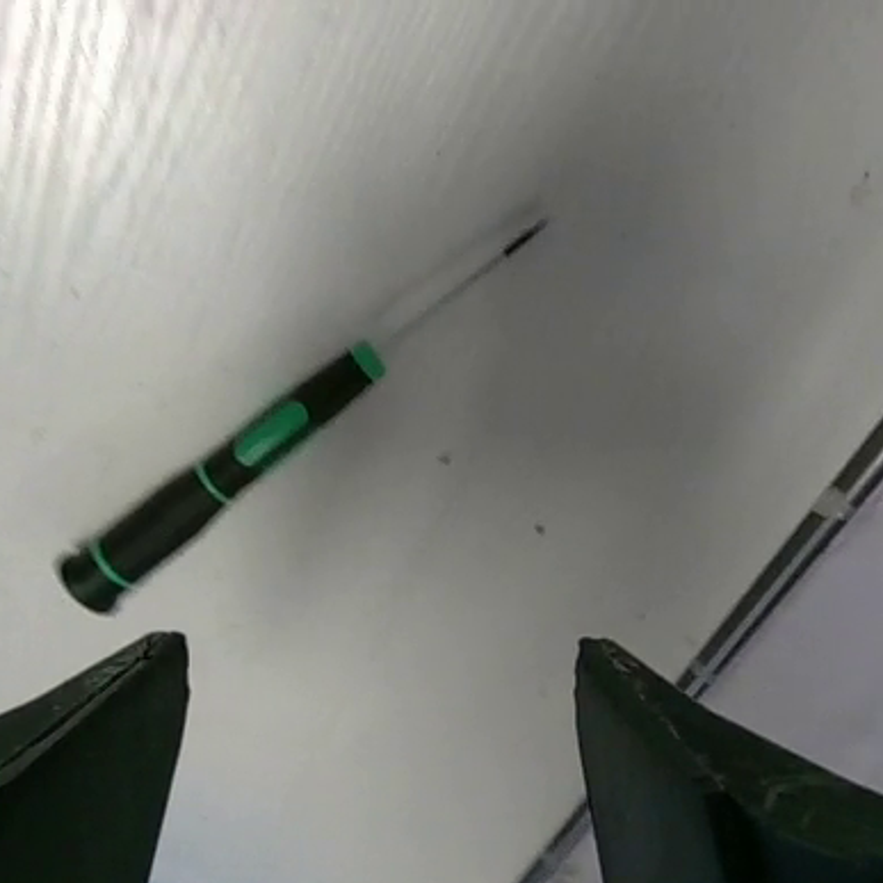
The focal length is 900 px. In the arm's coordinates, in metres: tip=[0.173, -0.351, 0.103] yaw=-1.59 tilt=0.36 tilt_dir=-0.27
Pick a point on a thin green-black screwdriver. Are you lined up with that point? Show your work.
Thin green-black screwdriver: at (233, 468)
Going straight down, the gripper lands at: (358, 441)
Error right in the picture ≈ -0.031 m
Error up in the picture ≈ -0.002 m
Picture right, in the arm's axes = (cos(yaw), sin(yaw)) = (cos(-1.59), sin(-1.59)) = (-0.019, -1.000)
Picture up, in the arm's axes = (-sin(yaw), cos(yaw)) = (1.000, -0.019)
Move = error right × picture right + error up × picture up = -0.031 × (-0.019, -1.000) + (-0.002) × (1.000, -0.019) = (-0.001, 0.031) m
Goal = tip + move = (0.173, -0.351) + (-0.001, 0.031) = (0.172, -0.320) m
Distance to move = √((-0.001)² + 0.031²) = 0.031 m
Lined up (within 0.02 m)? 0.031 ≥ 0.02, so no
